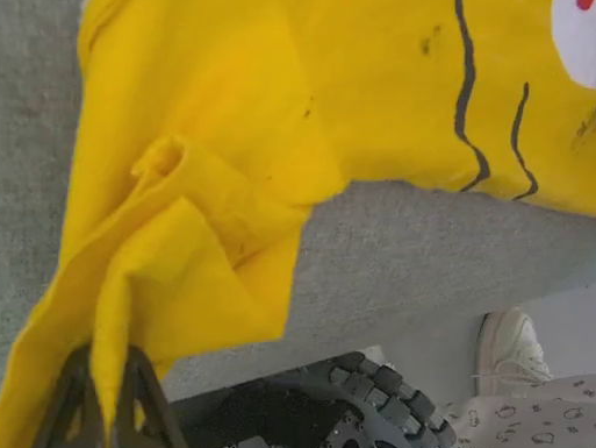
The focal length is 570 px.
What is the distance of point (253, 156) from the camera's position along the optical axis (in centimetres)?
12.5

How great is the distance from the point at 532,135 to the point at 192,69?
0.490ft

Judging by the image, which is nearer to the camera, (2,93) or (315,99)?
(2,93)

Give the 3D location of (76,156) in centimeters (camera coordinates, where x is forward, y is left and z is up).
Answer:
(10.2, 4.0, 1.3)

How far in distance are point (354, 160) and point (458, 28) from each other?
2.08 inches

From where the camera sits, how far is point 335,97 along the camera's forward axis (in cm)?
14.9

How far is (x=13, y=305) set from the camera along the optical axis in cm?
10.7

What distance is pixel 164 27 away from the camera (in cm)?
10.7

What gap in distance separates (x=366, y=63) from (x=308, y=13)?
0.079 ft

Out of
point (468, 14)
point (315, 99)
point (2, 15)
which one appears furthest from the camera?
point (468, 14)

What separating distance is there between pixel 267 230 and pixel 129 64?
45 mm

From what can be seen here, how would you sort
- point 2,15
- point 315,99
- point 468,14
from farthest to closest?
point 468,14
point 315,99
point 2,15

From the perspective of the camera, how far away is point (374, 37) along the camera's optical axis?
0.157 m

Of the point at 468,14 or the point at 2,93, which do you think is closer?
the point at 2,93

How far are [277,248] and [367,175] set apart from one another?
45mm

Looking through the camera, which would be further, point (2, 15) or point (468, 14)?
point (468, 14)

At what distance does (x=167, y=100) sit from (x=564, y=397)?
78.1 centimetres

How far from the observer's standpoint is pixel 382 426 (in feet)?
1.830

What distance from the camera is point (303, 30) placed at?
0.138 metres

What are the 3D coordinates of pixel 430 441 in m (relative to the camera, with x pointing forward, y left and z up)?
(0.566, -0.119, -0.200)

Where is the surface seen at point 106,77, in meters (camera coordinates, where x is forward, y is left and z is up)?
(0.100, 0.033, 0.026)

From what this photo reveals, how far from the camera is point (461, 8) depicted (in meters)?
0.182

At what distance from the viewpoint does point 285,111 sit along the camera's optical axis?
128mm
